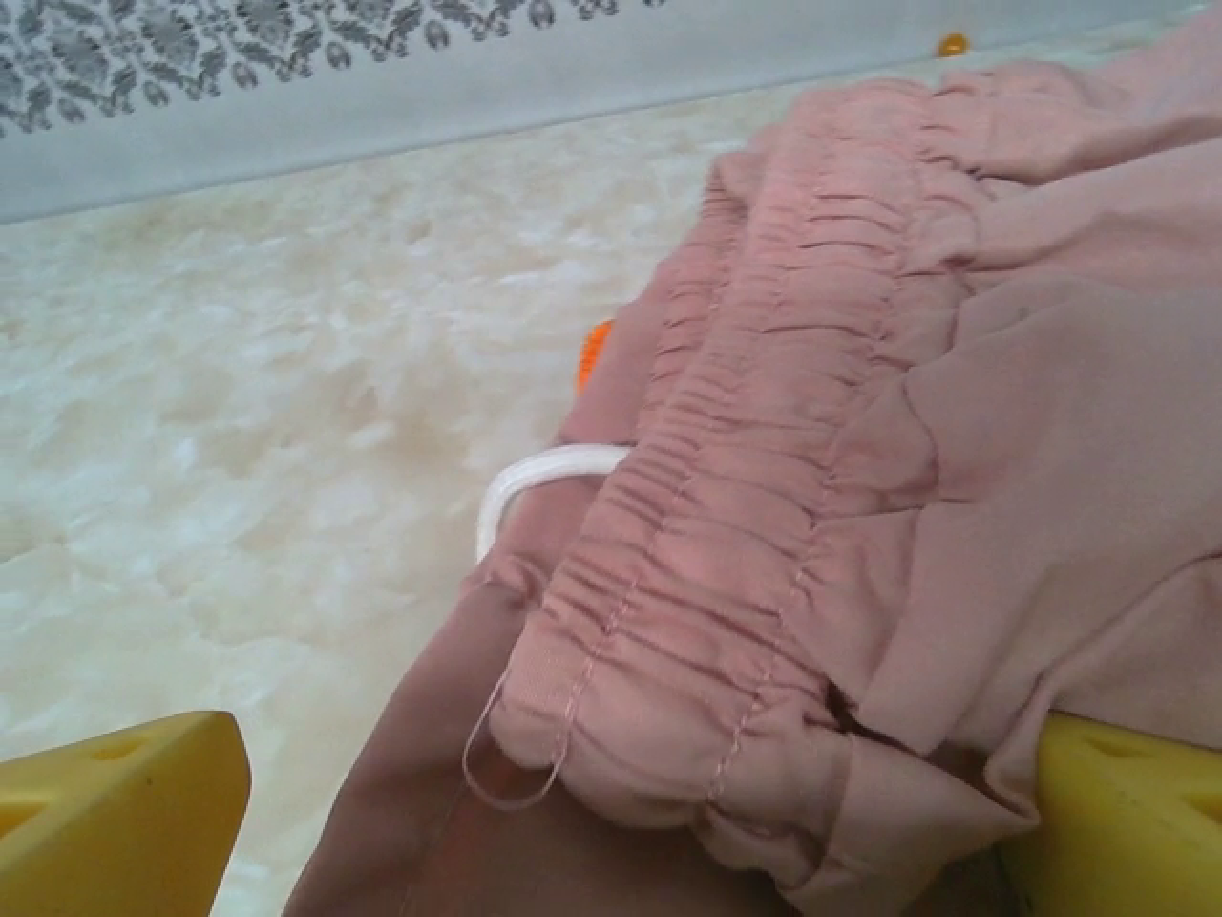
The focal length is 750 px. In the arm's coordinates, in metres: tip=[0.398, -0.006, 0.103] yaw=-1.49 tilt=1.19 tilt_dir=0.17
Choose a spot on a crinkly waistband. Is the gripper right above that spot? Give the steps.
Crinkly waistband: at (764, 497)
Spot straight below the gripper: (616, 750)
Error right in the picture ~ 0.022 m
Error up in the picture ~ 0.025 m
Picture right, in the arm's axes = (cos(yaw), sin(yaw)) = (cos(-1.49), sin(-1.49)) = (0.081, -0.997)
Picture up, in the arm's axes = (-sin(yaw), cos(yaw)) = (0.997, 0.081)
Move = error right * picture right + error up * picture up = 0.022 * (0.081, -0.997) + 0.025 * (0.997, 0.081) = (0.027, -0.020) m
Target = tip + move = (0.398, -0.006) + (0.027, -0.020) = (0.425, -0.026) m
Distance to move = sqrt(0.027**2 + (-0.020)**2) = 0.034 m
Lined up (within 0.02 m)? 0.034 >= 0.02, so no
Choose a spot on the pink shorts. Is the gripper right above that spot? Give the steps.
Pink shorts: at (860, 478)
Spot straight below the gripper: (616, 750)
Error right in the picture ~ 0.035 m
Error up in the picture ~ 0.026 m
Picture right, in the arm's axes = (cos(yaw), sin(yaw)) = (cos(-1.49), sin(-1.49)) = (0.081, -0.997)
Picture up, in the arm's axes = (-sin(yaw), cos(yaw)) = (0.997, 0.081)
Move = error right * picture right + error up * picture up = 0.035 * (0.081, -0.997) + 0.026 * (0.997, 0.081) = (0.029, -0.033) m
Target = tip + move = (0.398, -0.006) + (0.029, -0.033) = (0.427, -0.039) m
Distance to move = sqrt(0.029**2 + (-0.033)**2) = 0.044 m
Lined up (within 0.02 m)? 0.044 >= 0.02, so no
